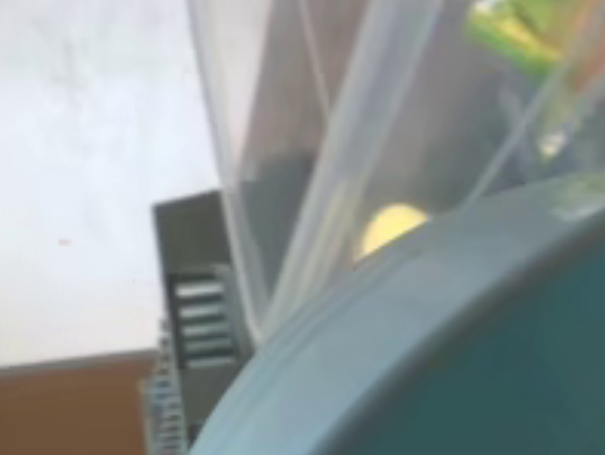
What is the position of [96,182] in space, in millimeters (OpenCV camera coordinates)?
(-182, -39, 868)

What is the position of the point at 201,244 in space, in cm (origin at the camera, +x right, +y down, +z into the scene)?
(-6.5, 1.1, 62.2)

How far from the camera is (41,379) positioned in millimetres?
1212

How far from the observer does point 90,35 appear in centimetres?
69.1

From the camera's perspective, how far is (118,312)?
1.134 m

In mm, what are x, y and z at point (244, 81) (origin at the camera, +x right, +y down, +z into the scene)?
(-18, -42, 299)

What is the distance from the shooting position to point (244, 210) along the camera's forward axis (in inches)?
11.17

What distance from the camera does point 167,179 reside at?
0.888 meters

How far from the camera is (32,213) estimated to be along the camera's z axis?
0.897 m

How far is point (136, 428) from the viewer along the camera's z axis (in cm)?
119.5

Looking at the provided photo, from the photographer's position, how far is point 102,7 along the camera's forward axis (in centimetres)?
66.8

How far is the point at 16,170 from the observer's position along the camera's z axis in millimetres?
827
